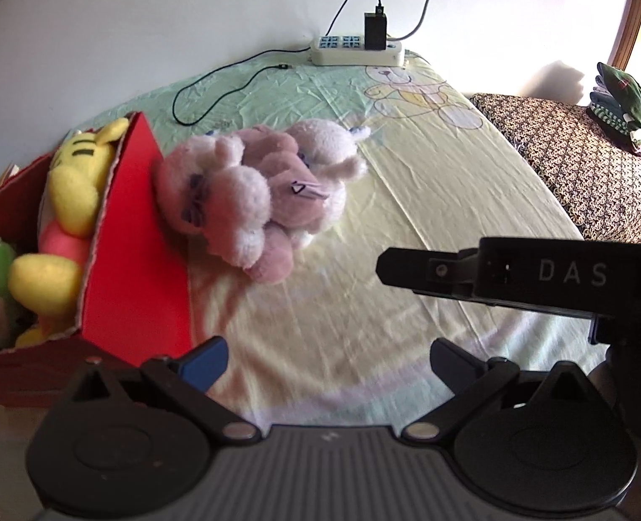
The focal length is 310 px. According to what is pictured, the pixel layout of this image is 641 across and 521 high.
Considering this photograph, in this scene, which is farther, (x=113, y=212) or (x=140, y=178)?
(x=140, y=178)

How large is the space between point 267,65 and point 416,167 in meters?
0.37

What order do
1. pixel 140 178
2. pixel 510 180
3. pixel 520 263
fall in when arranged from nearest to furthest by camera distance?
pixel 520 263
pixel 140 178
pixel 510 180

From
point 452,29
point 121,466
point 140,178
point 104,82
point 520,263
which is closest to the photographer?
point 121,466

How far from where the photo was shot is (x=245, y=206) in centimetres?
18.0

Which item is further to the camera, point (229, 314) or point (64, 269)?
point (229, 314)

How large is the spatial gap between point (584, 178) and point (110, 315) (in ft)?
2.57

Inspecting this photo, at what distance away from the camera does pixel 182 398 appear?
0.07 metres

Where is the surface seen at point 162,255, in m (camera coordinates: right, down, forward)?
(-0.119, -0.004, 0.214)

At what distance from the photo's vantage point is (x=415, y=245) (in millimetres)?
263

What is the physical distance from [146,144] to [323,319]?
0.20 metres

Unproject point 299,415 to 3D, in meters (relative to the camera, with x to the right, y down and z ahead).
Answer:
(-0.015, 0.106, 0.195)

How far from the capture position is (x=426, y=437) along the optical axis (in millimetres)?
57

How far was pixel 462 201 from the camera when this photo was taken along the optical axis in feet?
0.94

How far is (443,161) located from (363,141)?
96 mm

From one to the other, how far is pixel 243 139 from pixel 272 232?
9.7cm

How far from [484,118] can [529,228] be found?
0.670 ft

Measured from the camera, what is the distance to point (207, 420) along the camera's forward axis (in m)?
0.06

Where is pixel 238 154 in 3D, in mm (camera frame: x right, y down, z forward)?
(-54, -70, 194)

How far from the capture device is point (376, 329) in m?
0.23

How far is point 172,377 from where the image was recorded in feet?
0.27

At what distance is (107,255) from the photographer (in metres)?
0.14

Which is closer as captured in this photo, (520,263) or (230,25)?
(520,263)
